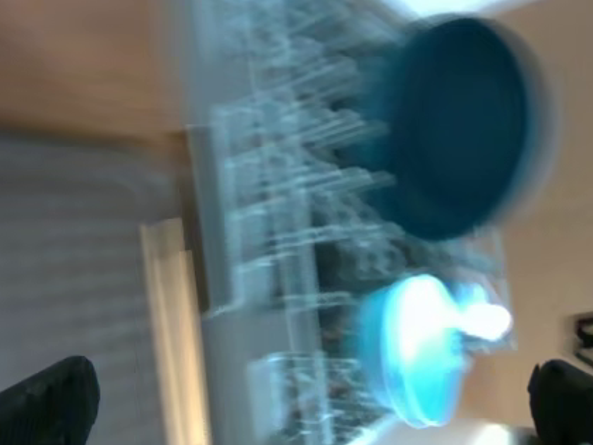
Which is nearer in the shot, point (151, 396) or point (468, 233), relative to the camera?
point (151, 396)

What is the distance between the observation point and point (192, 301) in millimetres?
359

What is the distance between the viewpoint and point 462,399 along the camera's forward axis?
75.1 cm

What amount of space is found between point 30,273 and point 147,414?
0.403 feet

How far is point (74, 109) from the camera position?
1.046 ft

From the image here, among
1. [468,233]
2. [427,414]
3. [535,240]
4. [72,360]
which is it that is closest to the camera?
[72,360]

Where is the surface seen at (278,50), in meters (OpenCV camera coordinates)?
(-0.013, -0.128, 0.341)

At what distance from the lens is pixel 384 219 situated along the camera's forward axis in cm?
46.8

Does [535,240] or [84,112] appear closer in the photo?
[84,112]

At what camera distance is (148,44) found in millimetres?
376

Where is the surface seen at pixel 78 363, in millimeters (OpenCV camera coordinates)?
(-42, 27, 90)

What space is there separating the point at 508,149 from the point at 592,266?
1.761ft

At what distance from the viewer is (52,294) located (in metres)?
0.29

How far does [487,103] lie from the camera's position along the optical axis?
1.303 ft

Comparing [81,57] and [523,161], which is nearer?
[81,57]

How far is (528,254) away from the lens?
84.6cm

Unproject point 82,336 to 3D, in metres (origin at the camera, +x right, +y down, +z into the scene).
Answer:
(-0.135, 0.072, 0.295)

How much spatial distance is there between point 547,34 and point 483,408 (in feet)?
2.28

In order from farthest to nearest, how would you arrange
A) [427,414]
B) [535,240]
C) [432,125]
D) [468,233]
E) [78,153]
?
[535,240] > [432,125] > [468,233] > [427,414] > [78,153]

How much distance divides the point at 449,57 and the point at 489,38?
0.04m

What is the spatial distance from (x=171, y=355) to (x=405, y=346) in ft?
0.58

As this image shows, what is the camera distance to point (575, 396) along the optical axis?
0.262 feet

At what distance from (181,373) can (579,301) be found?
745 mm
